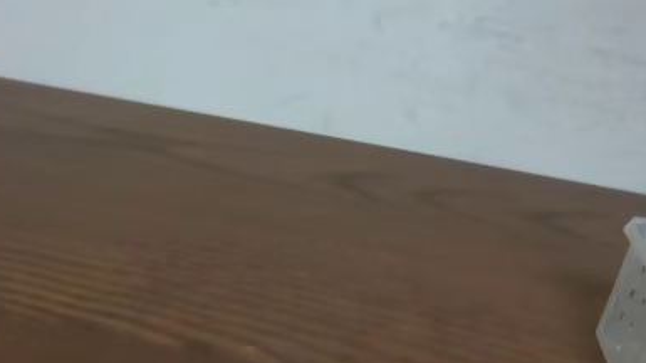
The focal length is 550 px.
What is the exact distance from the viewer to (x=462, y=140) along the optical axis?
602 mm

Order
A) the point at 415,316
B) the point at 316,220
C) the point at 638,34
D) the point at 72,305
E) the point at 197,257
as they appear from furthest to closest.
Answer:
the point at 638,34 > the point at 316,220 > the point at 197,257 > the point at 415,316 > the point at 72,305

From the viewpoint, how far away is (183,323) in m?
0.34

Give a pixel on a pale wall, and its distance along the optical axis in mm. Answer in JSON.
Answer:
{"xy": [462, 17], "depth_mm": 540}

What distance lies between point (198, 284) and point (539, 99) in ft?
1.31

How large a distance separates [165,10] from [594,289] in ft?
1.61

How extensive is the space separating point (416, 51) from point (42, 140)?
0.37m

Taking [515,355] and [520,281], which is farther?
[520,281]

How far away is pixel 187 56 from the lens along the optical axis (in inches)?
23.64

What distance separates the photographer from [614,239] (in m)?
0.50

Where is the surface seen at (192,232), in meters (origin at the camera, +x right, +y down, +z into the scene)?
(-0.102, 0.040, 0.424)

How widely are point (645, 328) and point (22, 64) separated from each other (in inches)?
25.95

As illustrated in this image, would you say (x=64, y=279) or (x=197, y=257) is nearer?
(x=64, y=279)

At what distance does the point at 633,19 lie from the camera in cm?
52.0

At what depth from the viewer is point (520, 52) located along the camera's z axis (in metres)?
0.55

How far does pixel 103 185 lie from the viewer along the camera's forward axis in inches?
18.35

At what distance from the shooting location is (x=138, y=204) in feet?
1.47

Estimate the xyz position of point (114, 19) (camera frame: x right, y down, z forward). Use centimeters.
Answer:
(-22.1, -17.1, 59.4)
